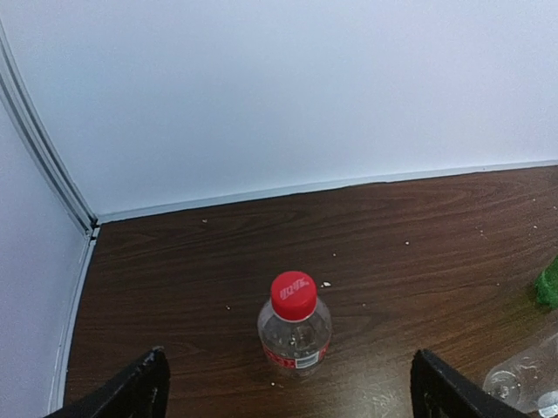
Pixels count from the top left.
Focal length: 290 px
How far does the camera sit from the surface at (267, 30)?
About 31.9 cm.

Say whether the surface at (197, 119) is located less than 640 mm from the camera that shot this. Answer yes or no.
Yes.

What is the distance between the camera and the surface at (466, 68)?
About 37.7 cm.

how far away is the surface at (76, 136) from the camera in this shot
About 36.6 cm.

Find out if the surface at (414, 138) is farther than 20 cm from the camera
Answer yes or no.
Yes.

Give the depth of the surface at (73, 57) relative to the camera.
About 28.3 cm.

